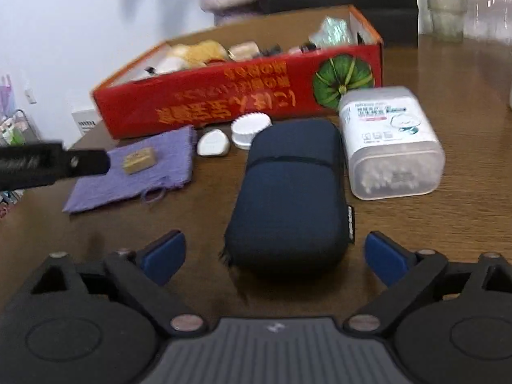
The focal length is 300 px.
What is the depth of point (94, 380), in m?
0.03
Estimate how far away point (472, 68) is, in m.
0.34
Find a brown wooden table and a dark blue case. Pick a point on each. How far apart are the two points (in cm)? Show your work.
Brown wooden table: at (500, 215), depth ~ 15.5 cm
Dark blue case: at (289, 191), depth ~ 16.8 cm
Gap in the image plane ~ 14.0 cm
Depth gap = 16.8 - 15.5 = 1.3 cm
Distance = sqrt(gap in the image plane**2 + depth gap**2) = sqrt(14.0**2 + 1.3**2) = 14.1 cm
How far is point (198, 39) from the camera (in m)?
0.46
